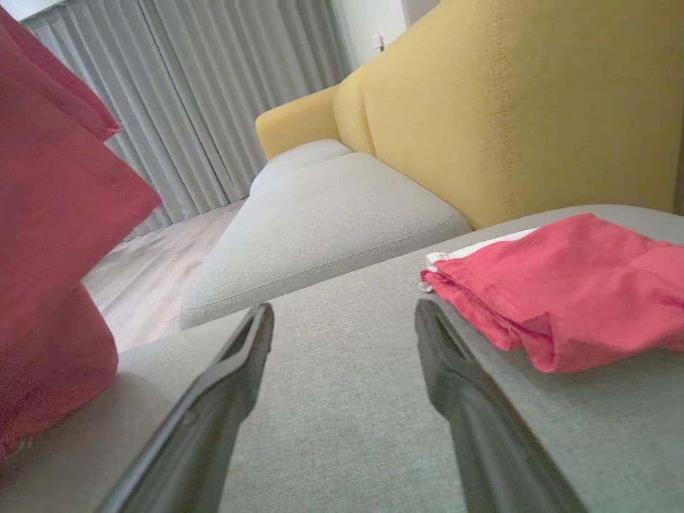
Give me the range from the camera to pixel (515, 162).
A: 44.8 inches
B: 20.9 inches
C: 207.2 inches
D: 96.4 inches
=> B
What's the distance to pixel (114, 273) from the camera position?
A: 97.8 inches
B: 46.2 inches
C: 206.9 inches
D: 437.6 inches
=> A
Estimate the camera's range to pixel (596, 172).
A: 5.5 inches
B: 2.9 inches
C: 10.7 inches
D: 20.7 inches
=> D
